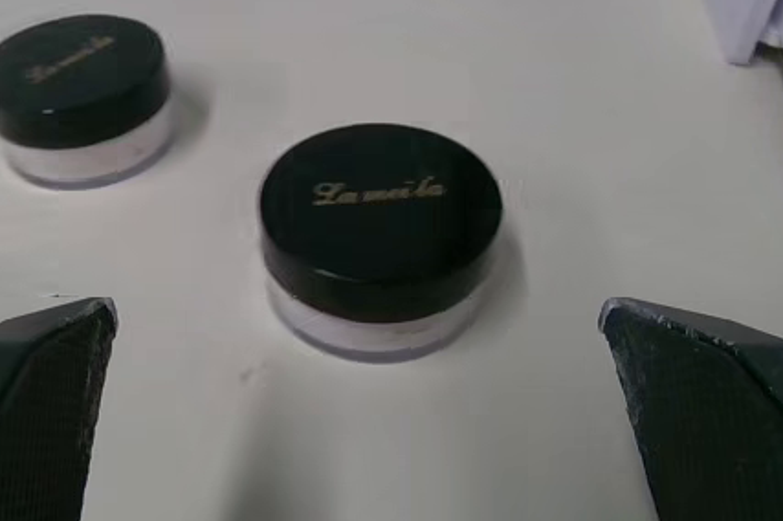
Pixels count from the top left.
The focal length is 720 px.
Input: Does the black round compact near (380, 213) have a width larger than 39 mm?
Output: yes
